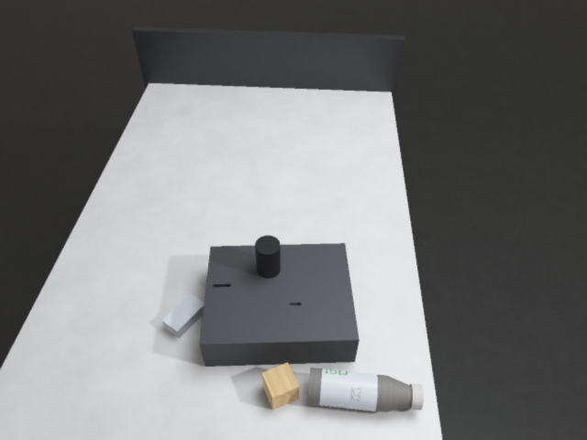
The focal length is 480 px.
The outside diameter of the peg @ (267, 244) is 0.034 m.
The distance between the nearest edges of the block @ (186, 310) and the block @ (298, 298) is 0.005 m.
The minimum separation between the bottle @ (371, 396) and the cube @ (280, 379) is 0.011 m.
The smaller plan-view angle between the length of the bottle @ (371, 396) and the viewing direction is 84 deg.
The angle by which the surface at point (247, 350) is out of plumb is 0 deg.
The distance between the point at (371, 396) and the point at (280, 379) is 0.111 m.
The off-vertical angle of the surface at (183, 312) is 90 deg.
